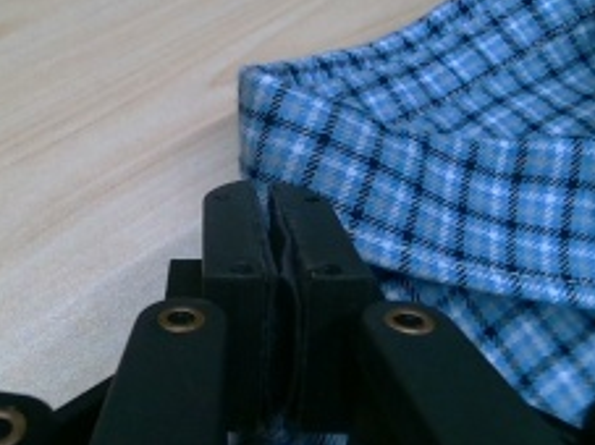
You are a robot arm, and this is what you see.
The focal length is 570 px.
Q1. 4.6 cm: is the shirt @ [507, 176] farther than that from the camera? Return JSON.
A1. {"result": true}

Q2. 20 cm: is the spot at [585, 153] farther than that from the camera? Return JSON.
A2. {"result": false}

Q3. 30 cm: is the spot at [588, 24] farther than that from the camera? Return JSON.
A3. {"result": false}

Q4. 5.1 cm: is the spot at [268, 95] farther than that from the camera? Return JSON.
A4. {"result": true}

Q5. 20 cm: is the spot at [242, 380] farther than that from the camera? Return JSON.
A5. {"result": false}

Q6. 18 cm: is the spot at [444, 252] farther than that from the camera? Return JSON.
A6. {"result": false}

